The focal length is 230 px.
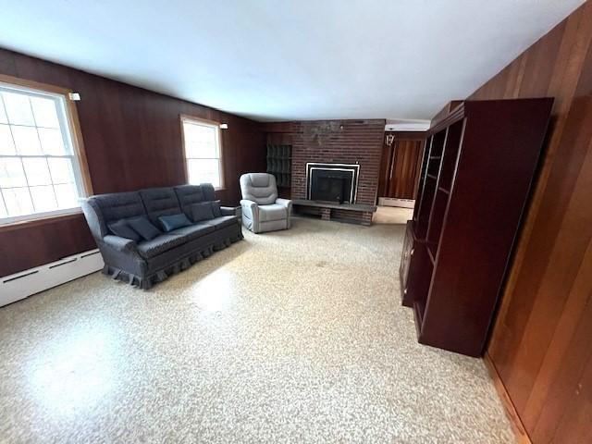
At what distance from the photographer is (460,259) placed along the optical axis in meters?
1.57

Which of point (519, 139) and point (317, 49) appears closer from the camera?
point (519, 139)

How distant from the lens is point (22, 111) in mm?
2219

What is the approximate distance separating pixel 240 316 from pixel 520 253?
212cm

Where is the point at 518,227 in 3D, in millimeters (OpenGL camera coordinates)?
(1415, -32, -1445)

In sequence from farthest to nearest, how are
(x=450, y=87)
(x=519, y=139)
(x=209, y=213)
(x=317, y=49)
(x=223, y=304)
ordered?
(x=209, y=213) → (x=450, y=87) → (x=223, y=304) → (x=317, y=49) → (x=519, y=139)

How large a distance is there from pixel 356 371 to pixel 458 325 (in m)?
0.84

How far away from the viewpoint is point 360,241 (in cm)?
409

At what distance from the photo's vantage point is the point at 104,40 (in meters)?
1.81

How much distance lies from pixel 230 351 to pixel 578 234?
2.10 meters

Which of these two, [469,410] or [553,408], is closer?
[553,408]

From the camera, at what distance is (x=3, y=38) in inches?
71.6

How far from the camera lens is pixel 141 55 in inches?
81.0

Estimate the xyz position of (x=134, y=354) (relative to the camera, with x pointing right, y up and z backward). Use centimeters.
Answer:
(-116, -96, -164)

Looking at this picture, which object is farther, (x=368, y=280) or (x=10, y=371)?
(x=368, y=280)

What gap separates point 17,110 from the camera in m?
2.19

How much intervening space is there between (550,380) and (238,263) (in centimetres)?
285

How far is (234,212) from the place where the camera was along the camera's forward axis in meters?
3.94

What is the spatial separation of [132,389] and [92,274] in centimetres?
200

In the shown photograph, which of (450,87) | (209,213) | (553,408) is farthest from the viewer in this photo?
(209,213)

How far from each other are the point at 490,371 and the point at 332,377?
1.09m

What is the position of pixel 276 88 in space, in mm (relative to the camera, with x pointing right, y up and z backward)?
(-254, 1704, -2896)

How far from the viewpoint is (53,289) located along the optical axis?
2389 mm
